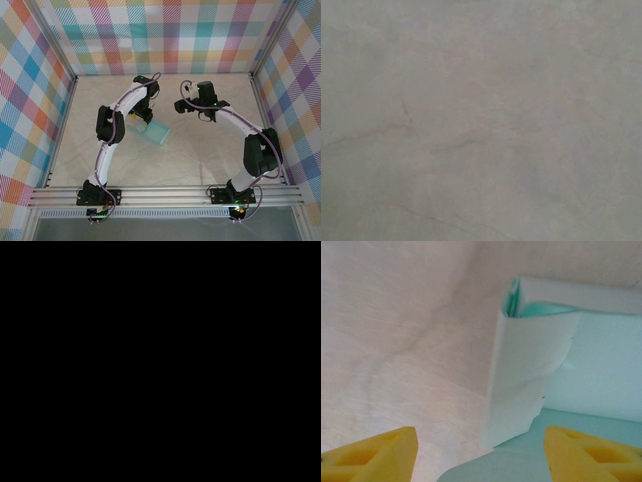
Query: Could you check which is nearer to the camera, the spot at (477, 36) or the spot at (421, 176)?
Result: the spot at (421, 176)
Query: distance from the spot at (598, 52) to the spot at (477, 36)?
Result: 3.7 inches
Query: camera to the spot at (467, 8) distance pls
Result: 13.2 inches
